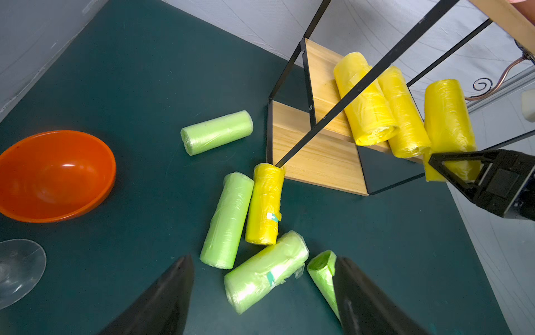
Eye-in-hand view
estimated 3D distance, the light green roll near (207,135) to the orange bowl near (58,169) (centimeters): 20.3
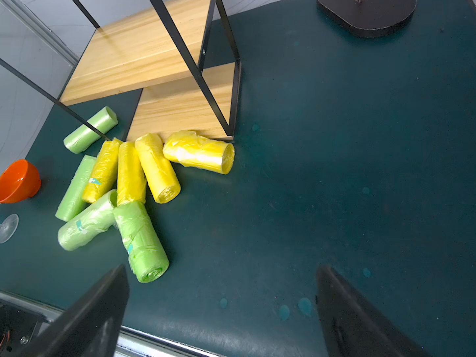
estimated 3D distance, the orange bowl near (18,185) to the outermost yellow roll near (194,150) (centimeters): 54.4
